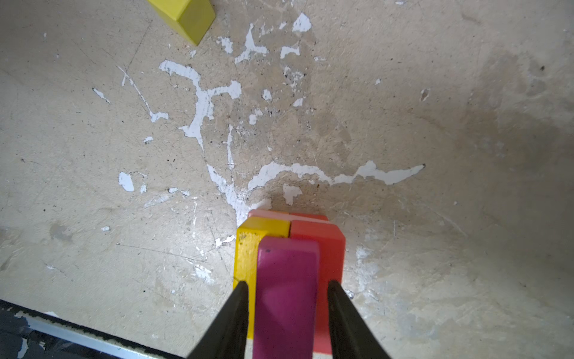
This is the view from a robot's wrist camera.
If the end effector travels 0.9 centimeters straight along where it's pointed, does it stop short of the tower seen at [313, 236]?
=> Yes.
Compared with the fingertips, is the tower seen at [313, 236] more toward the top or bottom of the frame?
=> Top.
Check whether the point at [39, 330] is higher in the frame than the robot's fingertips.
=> No.
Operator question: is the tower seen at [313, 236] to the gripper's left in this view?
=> No.
